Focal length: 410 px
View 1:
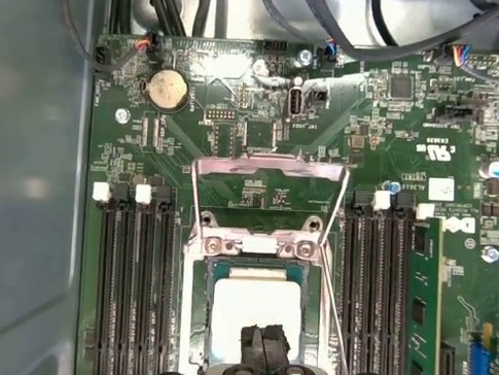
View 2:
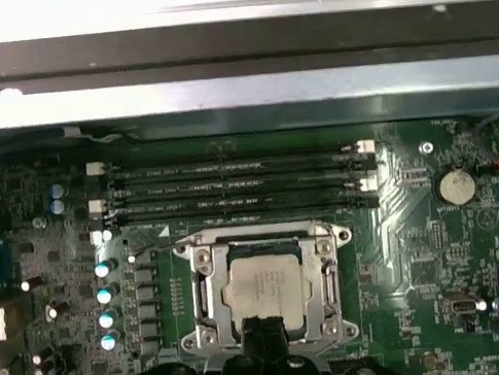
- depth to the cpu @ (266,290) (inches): 9.1
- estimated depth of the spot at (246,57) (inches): 3.4
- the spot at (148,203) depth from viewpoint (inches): 9.2
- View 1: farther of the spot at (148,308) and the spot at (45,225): spot at (148,308)
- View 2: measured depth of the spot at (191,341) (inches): 9.4
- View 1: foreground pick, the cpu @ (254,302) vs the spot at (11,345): spot at (11,345)
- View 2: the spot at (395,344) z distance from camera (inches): 9.5
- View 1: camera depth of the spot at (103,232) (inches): 8.0
